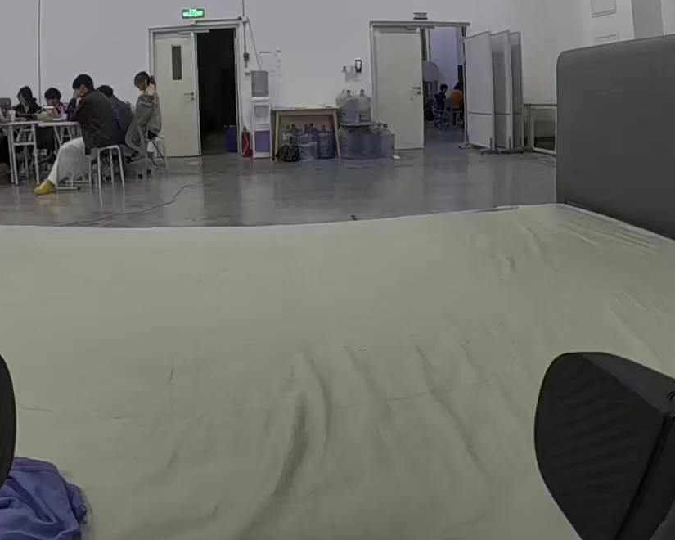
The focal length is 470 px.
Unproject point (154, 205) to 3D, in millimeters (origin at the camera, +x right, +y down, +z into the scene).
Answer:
(-1600, -514, 3839)

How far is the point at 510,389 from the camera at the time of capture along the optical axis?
1.878ft

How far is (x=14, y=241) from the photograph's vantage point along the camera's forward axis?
109.8cm

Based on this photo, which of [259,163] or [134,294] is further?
[259,163]

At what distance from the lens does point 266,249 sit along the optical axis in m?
1.121

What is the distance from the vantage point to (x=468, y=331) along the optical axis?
2.373ft

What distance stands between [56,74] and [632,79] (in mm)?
7682

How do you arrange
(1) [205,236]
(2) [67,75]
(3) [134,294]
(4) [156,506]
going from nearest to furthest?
1. (4) [156,506]
2. (3) [134,294]
3. (1) [205,236]
4. (2) [67,75]

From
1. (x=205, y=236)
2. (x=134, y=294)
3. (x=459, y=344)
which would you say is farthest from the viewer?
(x=205, y=236)

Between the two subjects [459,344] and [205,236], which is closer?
[459,344]

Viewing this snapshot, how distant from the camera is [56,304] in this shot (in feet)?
2.530

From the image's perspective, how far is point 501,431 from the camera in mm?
500

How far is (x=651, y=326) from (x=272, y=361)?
0.591 meters

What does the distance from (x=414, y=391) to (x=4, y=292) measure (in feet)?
2.568

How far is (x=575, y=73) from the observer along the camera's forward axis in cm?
123.9

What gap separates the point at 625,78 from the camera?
104.0 cm

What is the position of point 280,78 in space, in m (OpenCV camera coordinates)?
(-0.864, -2.931, 6.663)

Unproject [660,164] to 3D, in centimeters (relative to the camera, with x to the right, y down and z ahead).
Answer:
(82.2, -20.2, 98.6)

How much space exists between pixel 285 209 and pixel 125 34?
470.3 centimetres

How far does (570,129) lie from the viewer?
1328mm

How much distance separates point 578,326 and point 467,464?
0.364 metres

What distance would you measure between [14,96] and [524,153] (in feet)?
26.763

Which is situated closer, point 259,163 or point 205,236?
point 205,236
